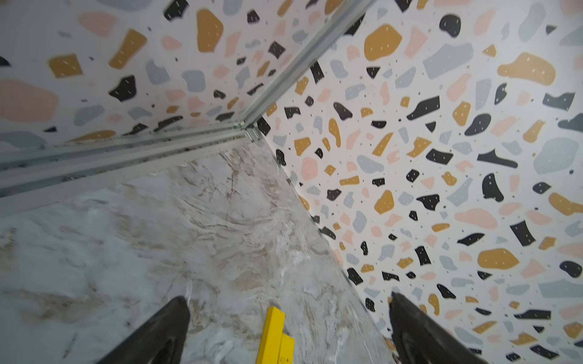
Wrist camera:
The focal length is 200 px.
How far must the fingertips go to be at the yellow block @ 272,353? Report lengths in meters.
0.283 meters.
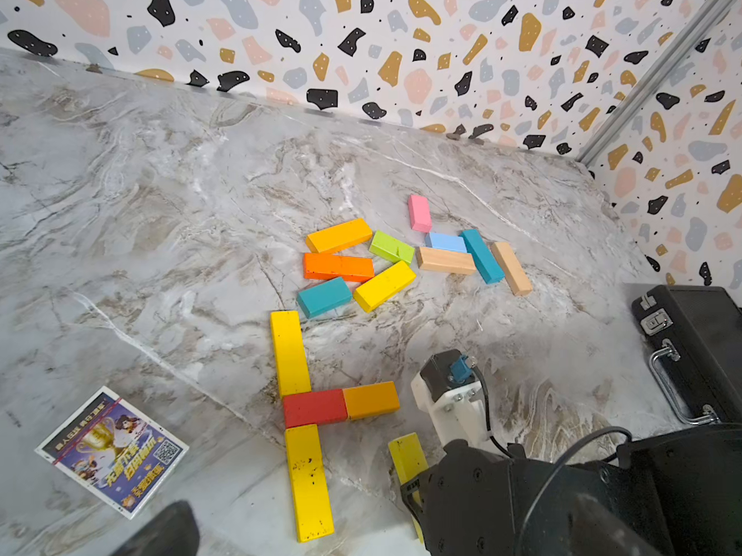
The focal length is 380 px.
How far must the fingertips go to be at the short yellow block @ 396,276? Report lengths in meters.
0.402 meters.
